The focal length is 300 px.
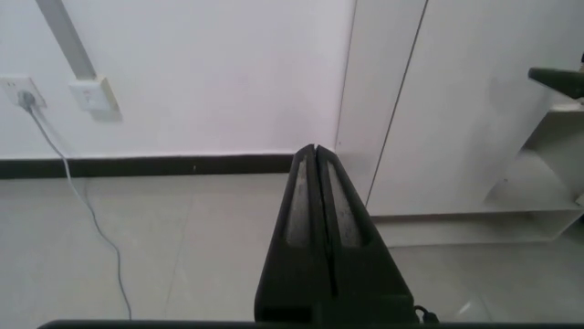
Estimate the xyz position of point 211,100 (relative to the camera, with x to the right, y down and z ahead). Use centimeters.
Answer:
(-17.7, -14.8, 66.6)

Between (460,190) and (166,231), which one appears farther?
(166,231)

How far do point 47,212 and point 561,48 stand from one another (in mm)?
1026

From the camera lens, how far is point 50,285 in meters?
0.602

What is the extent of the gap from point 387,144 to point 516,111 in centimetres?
19.0

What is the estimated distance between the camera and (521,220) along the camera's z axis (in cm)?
73.6

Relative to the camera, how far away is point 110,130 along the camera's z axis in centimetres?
69.5

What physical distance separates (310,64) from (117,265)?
1.953 feet

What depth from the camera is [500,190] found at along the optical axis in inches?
24.96

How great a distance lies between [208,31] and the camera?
568mm

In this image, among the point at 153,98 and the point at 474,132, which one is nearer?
the point at 474,132

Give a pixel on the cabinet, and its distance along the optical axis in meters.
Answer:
[465, 100], 0.408 meters

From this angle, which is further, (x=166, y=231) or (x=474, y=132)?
(x=166, y=231)

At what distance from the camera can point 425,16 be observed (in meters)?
0.324

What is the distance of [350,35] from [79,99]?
57.1 centimetres

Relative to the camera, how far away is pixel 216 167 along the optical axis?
0.784m

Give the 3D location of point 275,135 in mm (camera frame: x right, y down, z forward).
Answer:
(-37, -78, 743)

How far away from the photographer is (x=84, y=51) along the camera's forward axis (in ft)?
1.880
